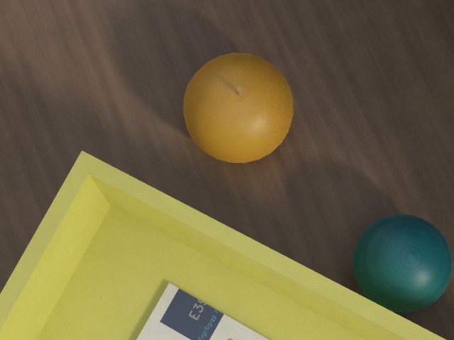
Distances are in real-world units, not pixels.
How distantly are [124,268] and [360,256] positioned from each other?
0.549 ft

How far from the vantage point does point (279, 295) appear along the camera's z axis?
2.311 ft

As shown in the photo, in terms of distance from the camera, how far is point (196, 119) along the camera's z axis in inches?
26.56

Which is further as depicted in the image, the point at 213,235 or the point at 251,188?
the point at 251,188

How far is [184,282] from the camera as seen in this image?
70.6cm

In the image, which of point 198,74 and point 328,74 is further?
point 328,74

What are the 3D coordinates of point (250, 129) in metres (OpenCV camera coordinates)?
(0.015, -0.027, 0.665)

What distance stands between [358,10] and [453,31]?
0.073 m

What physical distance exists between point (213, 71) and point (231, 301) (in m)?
0.163

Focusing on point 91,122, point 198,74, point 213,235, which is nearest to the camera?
point 213,235

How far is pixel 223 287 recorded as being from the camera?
2.315 ft

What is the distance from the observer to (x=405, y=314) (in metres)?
0.705

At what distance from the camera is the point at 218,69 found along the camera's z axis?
26.52 inches

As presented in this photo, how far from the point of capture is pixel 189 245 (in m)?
0.699

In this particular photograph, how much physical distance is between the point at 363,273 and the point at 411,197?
8.8 cm

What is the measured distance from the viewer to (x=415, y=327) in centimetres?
58.4

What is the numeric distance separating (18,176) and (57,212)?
0.454ft

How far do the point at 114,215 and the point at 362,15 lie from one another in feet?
0.782

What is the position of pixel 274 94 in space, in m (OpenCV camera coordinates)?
(0.032, -0.051, 0.671)

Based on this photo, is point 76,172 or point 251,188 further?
point 251,188

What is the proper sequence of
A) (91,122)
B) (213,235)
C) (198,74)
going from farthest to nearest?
(91,122)
(198,74)
(213,235)

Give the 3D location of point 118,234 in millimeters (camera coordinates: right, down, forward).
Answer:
(-78, 46, 713)

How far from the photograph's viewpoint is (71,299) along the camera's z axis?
70.4 centimetres
